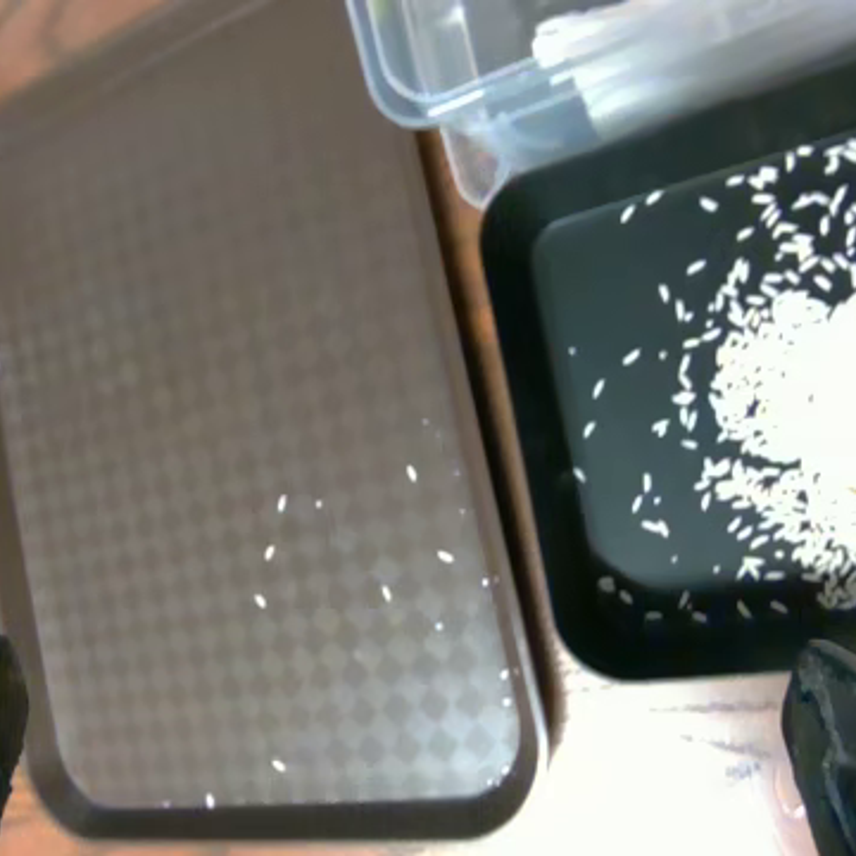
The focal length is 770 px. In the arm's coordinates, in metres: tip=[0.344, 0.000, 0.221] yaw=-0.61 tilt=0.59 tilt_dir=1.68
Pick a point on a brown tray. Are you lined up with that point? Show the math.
Brown tray: at (208, 364)
Going straight down, the gripper lands at: (633, 518)
Error right in the image ~ -0.206 m
Error up in the image ~ 0.067 m
Image right, in the arm's axes = (cos(yaw), sin(yaw)) = (cos(-0.61), sin(-0.61)) = (0.820, -0.573)
Image up, in the arm's axes = (-sin(yaw), cos(yaw)) = (0.573, 0.820)
Move = error right * image right + error up * image up = -0.206 * (0.820, -0.573) + 0.067 * (0.573, 0.820) = (-0.131, 0.173) m
New position = tip + move = (0.344, 0.000) + (-0.131, 0.173) = (0.213, 0.173) m
Length of the move = sqrt((-0.131)**2 + 0.173**2) = 0.217 m
Lined up (within 0.02 m)? 0.217 >= 0.02, so no
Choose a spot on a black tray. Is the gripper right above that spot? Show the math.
Black tray: at (574, 272)
Going straight down, the gripper lands at: (633, 518)
Error right in the image ~ -0.023 m
Error up in the image ~ 0.100 m
Image right, in the arm's axes = (cos(yaw), sin(yaw)) = (cos(-0.61), sin(-0.61)) = (0.820, -0.573)
Image up, in the arm's axes = (-sin(yaw), cos(yaw)) = (0.573, 0.820)
Move = error right * image right + error up * image up = -0.023 * (0.820, -0.573) + 0.100 * (0.573, 0.820) = (0.038, 0.095) m
New position = tip + move = (0.344, 0.000) + (0.038, 0.095) = (0.382, 0.095) m
Length of the move = sqrt(0.038**2 + 0.095**2) = 0.102 m
Lined up (within 0.02 m)? 0.102 >= 0.02, so no
